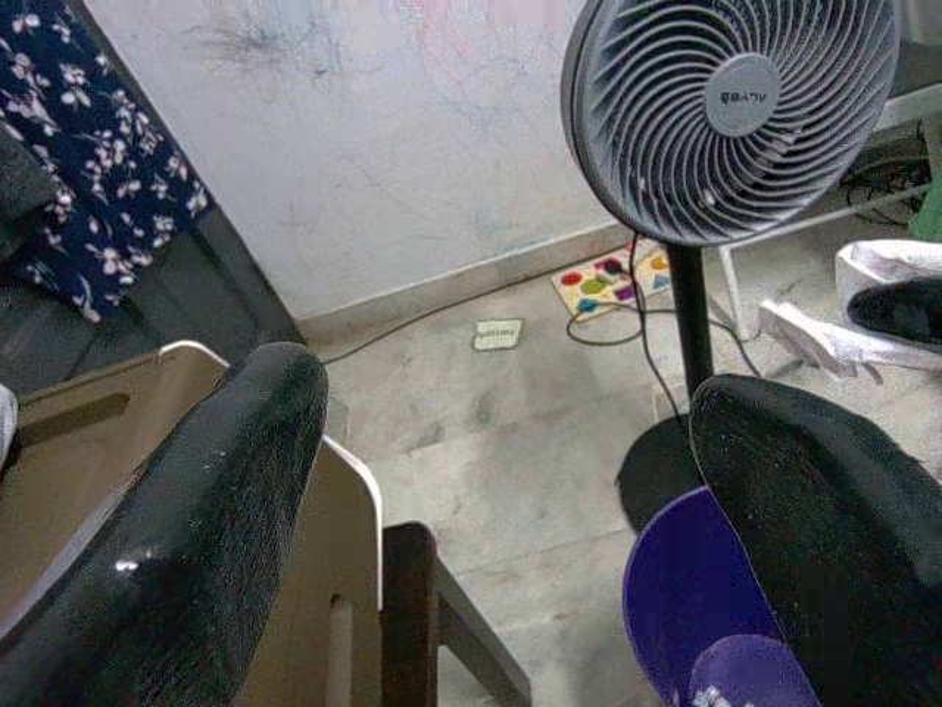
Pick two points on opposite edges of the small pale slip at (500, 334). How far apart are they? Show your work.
Actual size ≈ 10.5 cm
Edge pixels: (475, 336), (520, 333)
Apparent size = √((520 − 475)² + (336 − 333)²) = 45 px
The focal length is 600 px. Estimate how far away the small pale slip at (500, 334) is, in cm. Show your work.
Depth = focal length × actual size ÷ apparent size = 600 × 10.5 ÷ 45 = 140.0 cm
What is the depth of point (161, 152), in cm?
100.1
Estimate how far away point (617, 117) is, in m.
0.48
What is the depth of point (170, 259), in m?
1.11
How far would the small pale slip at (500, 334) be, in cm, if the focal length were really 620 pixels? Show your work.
Depth = focal length × actual size ÷ apparent size = 620 × 10.5 ÷ 45 = 144.7 cm
